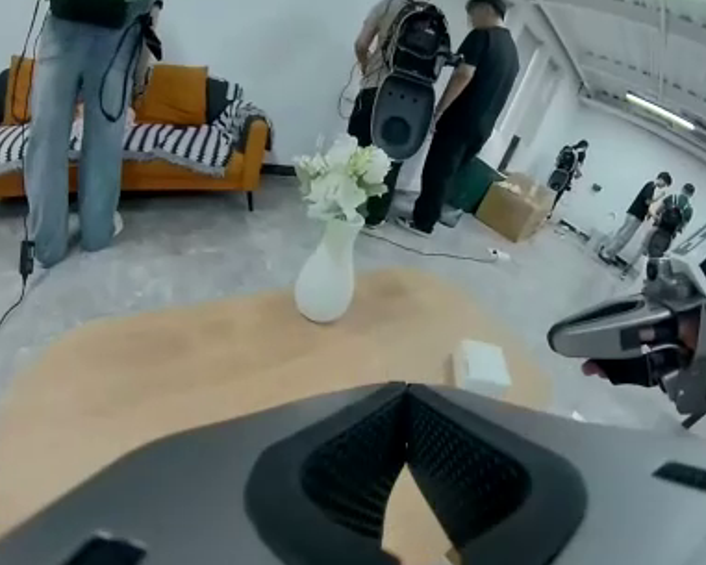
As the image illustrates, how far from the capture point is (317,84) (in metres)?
1.808

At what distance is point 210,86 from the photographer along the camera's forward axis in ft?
4.682

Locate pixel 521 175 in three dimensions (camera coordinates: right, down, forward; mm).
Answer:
(1961, -1259, 2764)

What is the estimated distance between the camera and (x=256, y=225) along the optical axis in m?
1.528

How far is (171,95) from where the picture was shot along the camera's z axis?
1.272 metres

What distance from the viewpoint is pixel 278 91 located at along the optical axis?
1.726 m

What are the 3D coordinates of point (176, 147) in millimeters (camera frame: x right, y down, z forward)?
(-851, -609, 1162)

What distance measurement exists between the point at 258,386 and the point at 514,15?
159.41 inches

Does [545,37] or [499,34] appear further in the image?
[545,37]

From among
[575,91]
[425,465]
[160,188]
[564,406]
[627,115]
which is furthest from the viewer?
[575,91]

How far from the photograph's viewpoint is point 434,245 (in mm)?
1962

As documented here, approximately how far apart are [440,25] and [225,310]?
1.495m

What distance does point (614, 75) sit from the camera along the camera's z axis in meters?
2.310

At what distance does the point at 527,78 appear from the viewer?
284.5cm

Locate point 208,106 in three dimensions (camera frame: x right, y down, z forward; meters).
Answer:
(-0.920, -1.038, 1.469)

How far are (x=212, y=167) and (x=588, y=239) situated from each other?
5.742 meters

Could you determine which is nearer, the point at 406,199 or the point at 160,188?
the point at 160,188

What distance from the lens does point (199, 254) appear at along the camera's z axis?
3.997 feet

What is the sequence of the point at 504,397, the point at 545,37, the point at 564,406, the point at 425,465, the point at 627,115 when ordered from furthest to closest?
the point at 627,115, the point at 545,37, the point at 564,406, the point at 504,397, the point at 425,465

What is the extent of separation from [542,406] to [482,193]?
275.9cm

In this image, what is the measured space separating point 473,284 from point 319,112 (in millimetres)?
1731

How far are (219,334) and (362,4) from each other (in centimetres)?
234.5

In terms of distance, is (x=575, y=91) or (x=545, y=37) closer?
(x=545, y=37)
